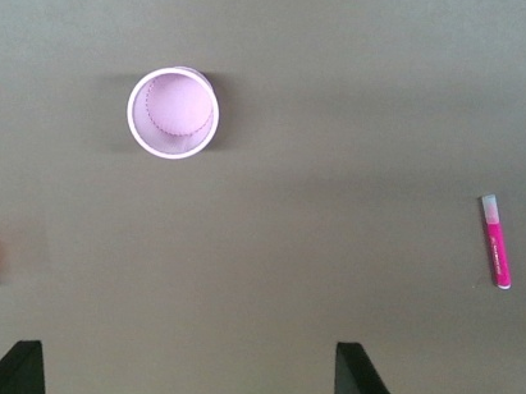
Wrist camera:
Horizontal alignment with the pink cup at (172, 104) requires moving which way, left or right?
Left
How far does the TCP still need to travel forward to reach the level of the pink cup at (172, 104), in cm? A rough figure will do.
Around 42 cm
